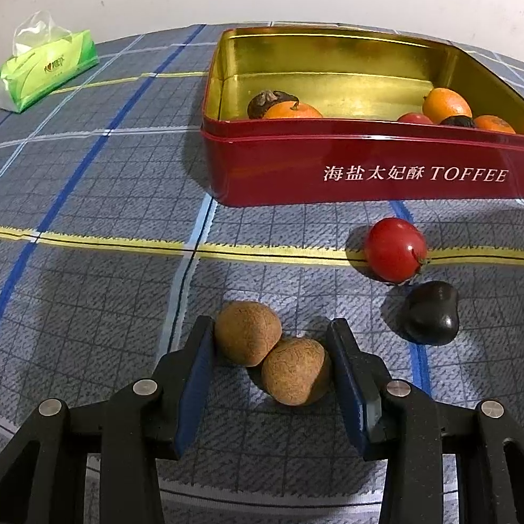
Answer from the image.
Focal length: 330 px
1. Suppose each object is pasted where the other one was. Is the red tomato at pixel (395, 249) now to the left or right of the green tissue pack?
Left
2. If you swept your eyes down from the top edge of the picture, which of the green tissue pack or the red tomato at pixel (395, 249) would you come to first?
The green tissue pack
3. With focus locked on the dark fruit at pixel (431, 312), does the green tissue pack sit in front of the focus or behind the focus?
Behind the focus
4. If I drag the red tomato at pixel (395, 249) straight away from the green tissue pack, which way does it move in the image, left or right?
Right
